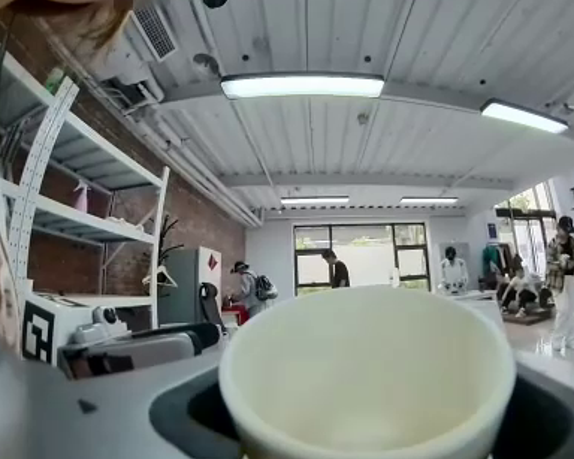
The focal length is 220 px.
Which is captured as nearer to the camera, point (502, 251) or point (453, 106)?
point (453, 106)

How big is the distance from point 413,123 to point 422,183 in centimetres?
155.9

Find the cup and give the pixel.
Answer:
(368, 408)

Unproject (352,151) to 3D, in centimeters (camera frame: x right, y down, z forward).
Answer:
(88.3, -113.2, 306.6)

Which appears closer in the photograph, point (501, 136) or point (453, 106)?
point (453, 106)

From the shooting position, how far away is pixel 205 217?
3.930 meters

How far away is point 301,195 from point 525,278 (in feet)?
16.306

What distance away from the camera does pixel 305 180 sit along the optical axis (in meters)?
3.802

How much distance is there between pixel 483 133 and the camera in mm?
2106

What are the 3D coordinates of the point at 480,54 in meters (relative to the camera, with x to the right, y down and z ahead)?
(1.506, -1.592, 1.186)

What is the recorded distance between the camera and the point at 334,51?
1615mm

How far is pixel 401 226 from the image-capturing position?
15.188 ft

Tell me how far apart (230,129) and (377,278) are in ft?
12.953

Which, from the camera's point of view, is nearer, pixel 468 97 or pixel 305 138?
pixel 468 97

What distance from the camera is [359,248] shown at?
186.73 inches

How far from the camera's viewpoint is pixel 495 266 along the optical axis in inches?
151.49

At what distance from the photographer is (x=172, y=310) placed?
2.416 m

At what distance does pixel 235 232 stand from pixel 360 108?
3712 mm
